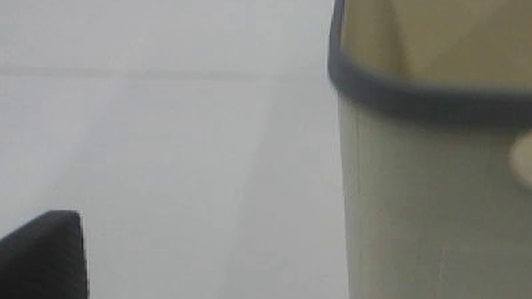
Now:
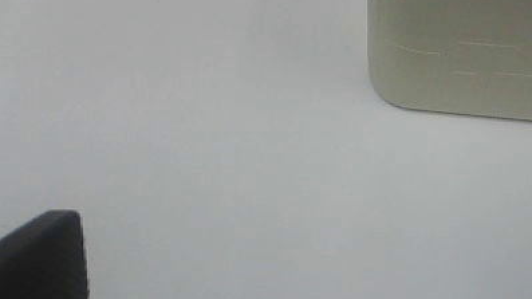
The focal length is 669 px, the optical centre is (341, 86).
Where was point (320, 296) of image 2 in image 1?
out of view
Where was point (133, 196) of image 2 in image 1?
out of view
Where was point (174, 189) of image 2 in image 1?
out of view
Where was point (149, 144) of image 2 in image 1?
out of view
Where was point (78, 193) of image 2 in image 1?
out of view
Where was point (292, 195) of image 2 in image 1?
out of view
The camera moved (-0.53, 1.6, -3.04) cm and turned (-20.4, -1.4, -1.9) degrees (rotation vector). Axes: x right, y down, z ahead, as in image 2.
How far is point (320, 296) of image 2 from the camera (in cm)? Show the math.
In image 1: out of view, so can't triangulate
Depth ~ 36.4 cm
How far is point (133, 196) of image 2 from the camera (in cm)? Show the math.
In image 1: out of view, so can't triangulate
Depth ~ 39.8 cm
